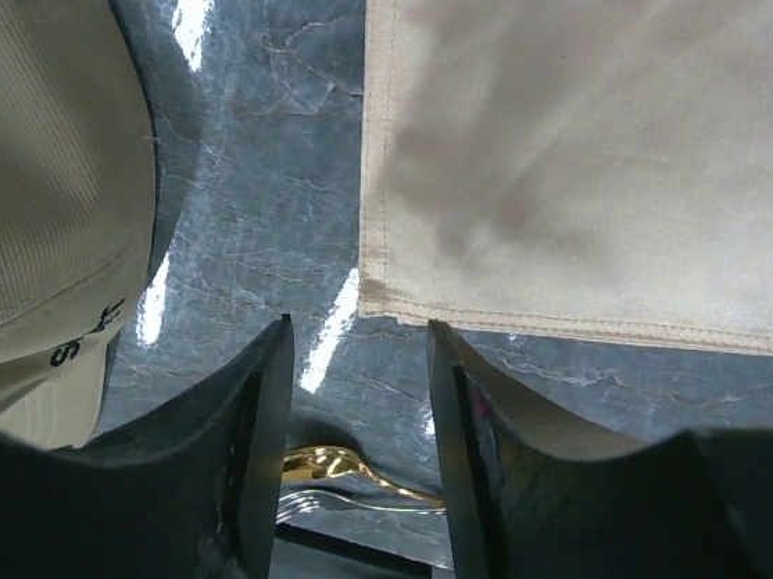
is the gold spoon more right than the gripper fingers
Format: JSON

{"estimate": false}

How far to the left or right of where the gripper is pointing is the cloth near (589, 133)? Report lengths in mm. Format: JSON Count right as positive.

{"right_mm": 60}

